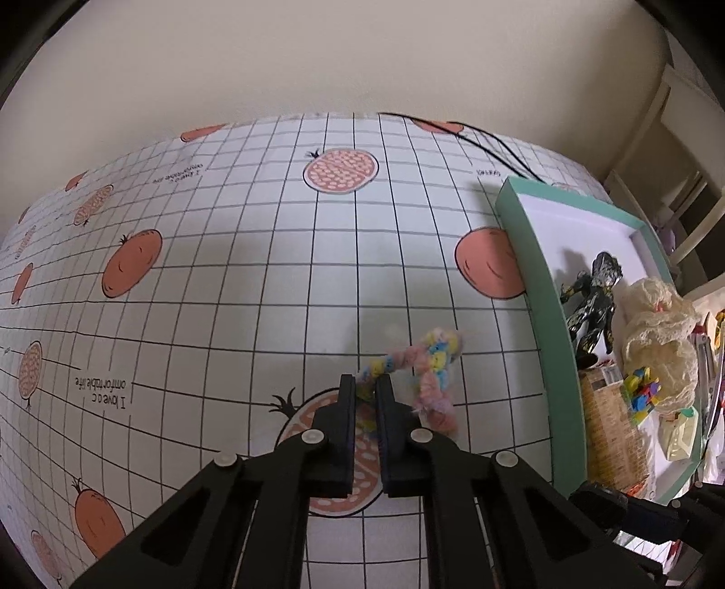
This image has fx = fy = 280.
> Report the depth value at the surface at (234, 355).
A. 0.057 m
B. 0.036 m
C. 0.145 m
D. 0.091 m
C
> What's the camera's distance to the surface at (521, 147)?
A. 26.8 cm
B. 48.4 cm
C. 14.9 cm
A
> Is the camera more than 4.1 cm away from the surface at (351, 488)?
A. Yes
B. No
A
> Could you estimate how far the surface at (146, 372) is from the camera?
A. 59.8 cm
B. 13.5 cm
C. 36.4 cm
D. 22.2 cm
B
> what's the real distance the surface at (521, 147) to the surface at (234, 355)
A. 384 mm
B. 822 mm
A
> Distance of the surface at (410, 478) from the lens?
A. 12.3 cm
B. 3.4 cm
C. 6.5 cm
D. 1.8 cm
C
